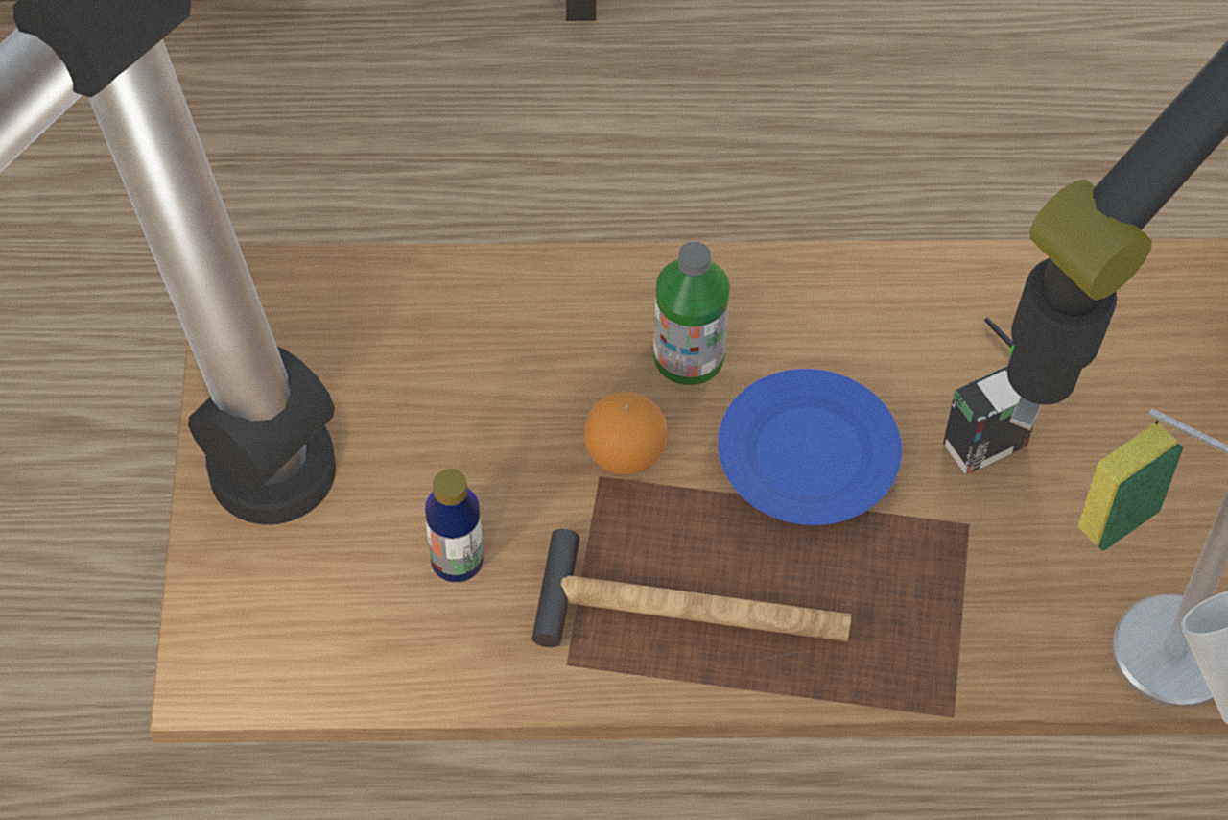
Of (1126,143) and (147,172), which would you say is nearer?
(147,172)

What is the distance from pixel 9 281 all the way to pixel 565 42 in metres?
0.899

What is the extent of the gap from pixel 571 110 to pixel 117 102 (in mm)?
1809

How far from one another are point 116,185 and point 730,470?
1.563m

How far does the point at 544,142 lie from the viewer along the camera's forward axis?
3674mm

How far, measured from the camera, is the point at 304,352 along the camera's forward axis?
244.4 cm

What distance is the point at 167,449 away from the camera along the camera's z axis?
11.096ft

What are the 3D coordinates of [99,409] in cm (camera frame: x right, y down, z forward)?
(-70.2, -0.1, 341.6)

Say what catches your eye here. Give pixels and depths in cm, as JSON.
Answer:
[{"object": "box", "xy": [982, 422], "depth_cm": 229.9}, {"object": "hammer", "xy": [662, 602], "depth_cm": 227.0}]

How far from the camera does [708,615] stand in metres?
2.267

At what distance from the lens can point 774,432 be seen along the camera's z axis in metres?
2.393

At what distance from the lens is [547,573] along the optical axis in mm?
2287

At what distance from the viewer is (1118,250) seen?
187.4cm

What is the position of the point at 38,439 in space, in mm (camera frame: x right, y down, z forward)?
(-778, 40, 3390)

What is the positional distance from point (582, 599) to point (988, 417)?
16.06 inches

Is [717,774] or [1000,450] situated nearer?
[1000,450]

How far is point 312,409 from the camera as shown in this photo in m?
2.269

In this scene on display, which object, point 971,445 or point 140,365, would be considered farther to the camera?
point 140,365
